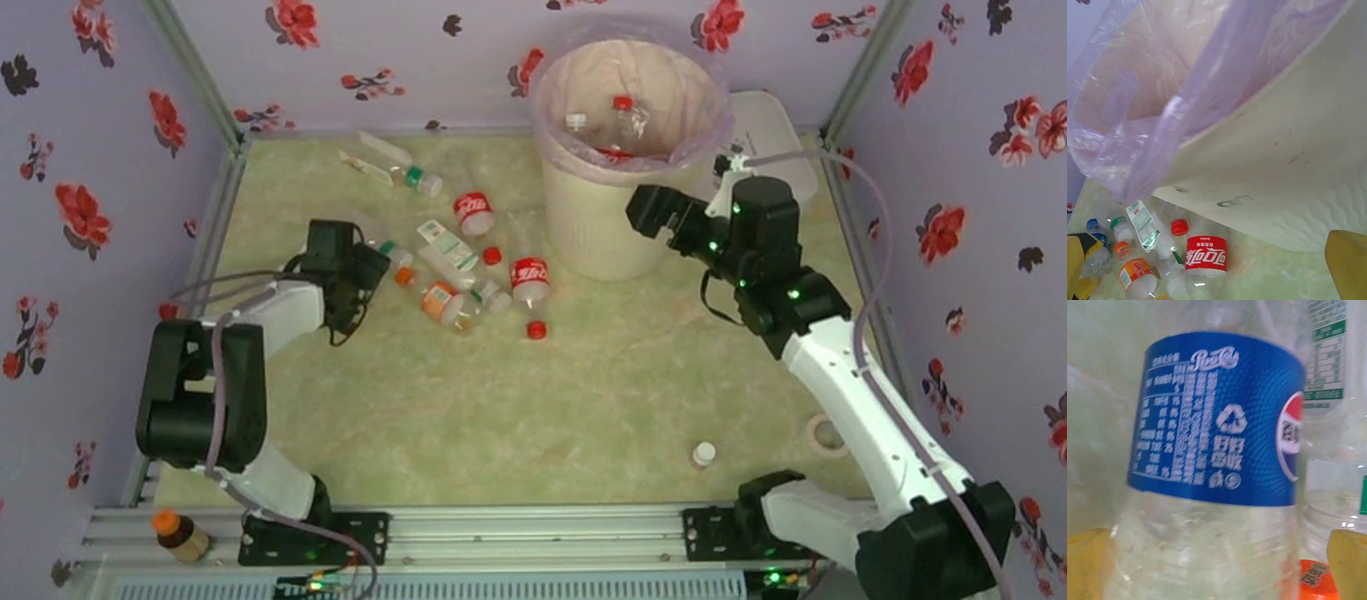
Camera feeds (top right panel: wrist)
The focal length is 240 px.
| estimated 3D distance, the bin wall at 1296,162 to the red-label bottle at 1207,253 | 26.2 cm |
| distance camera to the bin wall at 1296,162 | 13.0 cm |
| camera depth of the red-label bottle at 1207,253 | 34.4 cm |
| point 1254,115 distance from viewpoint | 9.4 cm |
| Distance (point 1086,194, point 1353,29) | 80.3 cm |
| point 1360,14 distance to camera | 9.1 cm |
